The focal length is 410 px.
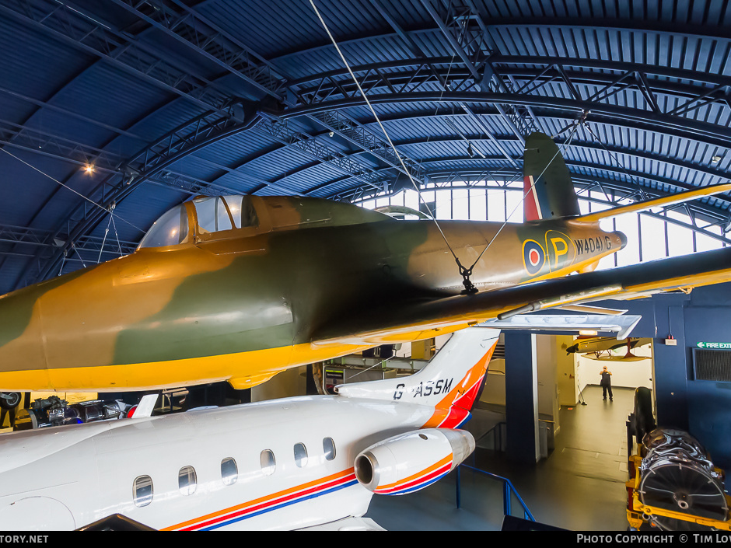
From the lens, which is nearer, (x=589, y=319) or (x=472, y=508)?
(x=589, y=319)

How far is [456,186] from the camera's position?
75.9 feet

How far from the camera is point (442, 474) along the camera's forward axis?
6923 mm

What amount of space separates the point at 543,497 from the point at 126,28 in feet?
55.0

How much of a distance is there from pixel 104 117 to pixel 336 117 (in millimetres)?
8759

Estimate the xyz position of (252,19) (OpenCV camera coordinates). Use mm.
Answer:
(-3166, -7123, 11350)

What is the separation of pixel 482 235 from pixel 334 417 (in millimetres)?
4540

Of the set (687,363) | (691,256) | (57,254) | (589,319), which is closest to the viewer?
(691,256)

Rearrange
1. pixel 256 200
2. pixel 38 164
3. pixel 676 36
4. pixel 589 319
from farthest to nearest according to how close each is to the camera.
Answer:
pixel 38 164
pixel 676 36
pixel 589 319
pixel 256 200

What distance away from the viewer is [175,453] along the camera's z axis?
5.46m

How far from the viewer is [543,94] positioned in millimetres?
12948

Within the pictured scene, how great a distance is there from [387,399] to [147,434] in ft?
14.8

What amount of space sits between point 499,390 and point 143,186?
19.1 metres

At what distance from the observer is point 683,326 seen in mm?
10238

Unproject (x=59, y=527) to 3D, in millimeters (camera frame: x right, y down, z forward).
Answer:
(-3396, 2812, 4446)

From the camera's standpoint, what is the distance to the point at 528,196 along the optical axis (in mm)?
7029

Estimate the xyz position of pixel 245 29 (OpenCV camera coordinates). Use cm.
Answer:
(-349, -708, 1178)

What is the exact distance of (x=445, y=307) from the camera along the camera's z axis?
110 inches

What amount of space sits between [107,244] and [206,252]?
83.7 feet

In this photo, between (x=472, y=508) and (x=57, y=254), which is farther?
(x=57, y=254)

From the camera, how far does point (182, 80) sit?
1334 cm

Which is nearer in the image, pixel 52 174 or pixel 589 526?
pixel 589 526

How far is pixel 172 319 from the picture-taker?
2397mm
